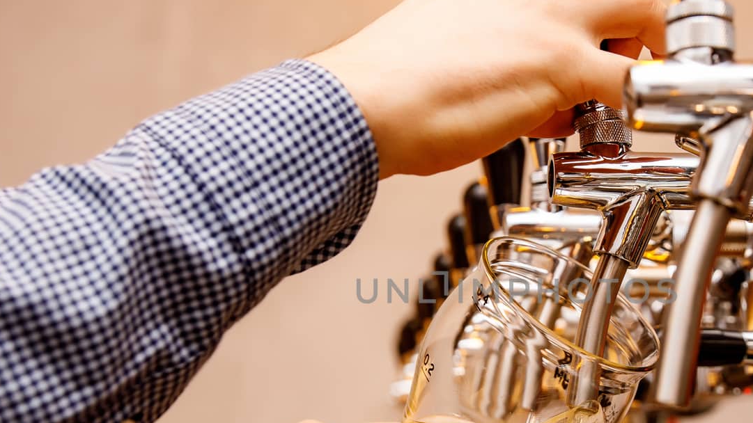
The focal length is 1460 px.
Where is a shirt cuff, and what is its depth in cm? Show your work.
Pixel: (278, 165)
Edge pixels: (222, 89), (340, 250)
Apparent span = sqrt((340 - 222)**2 + (250 - 89)**2) = 200 px
True span ~ 8.7 cm
Distance = focal length * true span / apparent span = 1460 * 8.7 / 200 = 63.5 cm
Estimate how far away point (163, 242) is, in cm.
61.3
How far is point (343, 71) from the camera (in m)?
0.648
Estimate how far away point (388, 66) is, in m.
0.643
